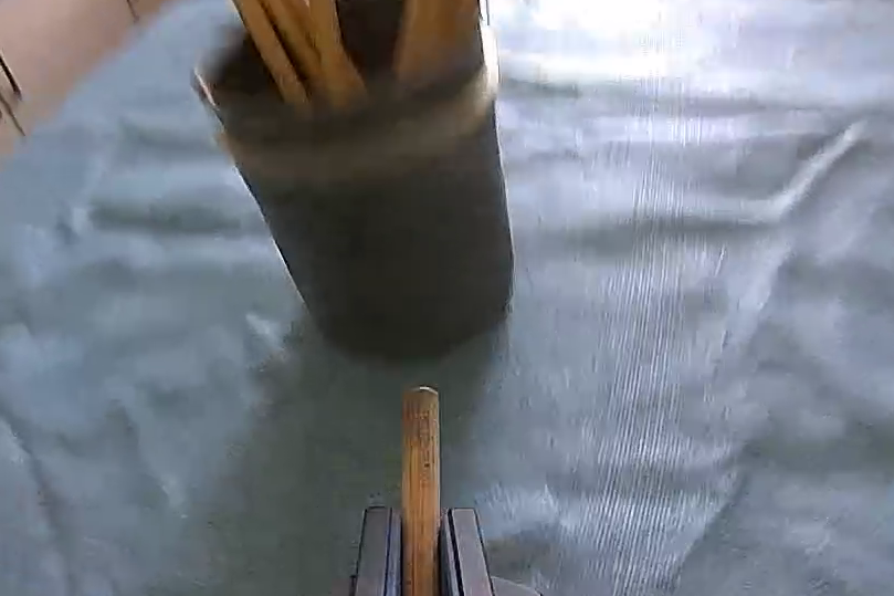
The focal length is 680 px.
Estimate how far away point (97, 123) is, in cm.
40.3
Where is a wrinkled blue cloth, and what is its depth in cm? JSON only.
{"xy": [779, 424], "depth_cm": 17.7}
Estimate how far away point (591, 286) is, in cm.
22.5
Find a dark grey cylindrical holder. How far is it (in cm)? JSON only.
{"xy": [379, 198], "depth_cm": 17.0}
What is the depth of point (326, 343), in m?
0.235
